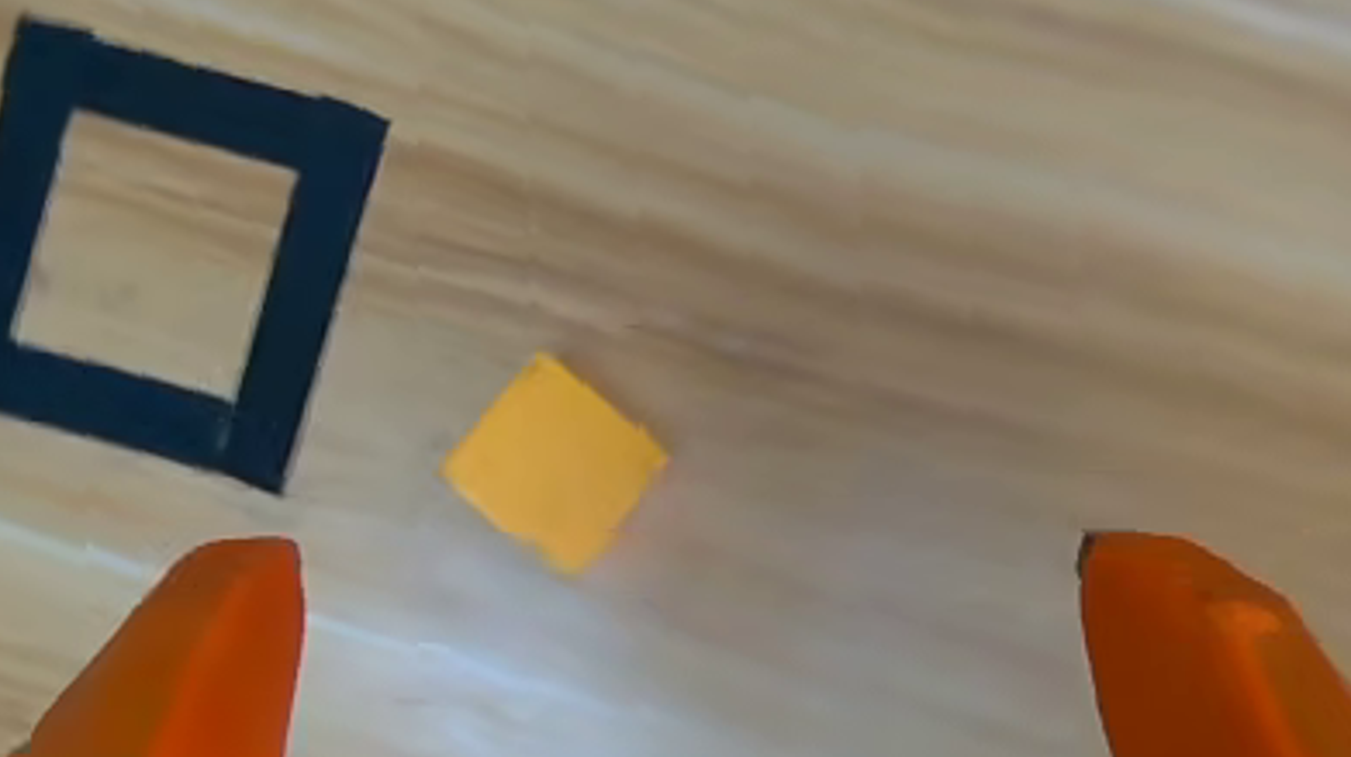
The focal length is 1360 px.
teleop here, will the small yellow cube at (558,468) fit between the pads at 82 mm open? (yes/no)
yes
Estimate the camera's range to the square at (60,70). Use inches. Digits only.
13.9
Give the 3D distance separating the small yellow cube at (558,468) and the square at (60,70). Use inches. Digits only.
6.7
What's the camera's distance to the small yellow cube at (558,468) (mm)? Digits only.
333
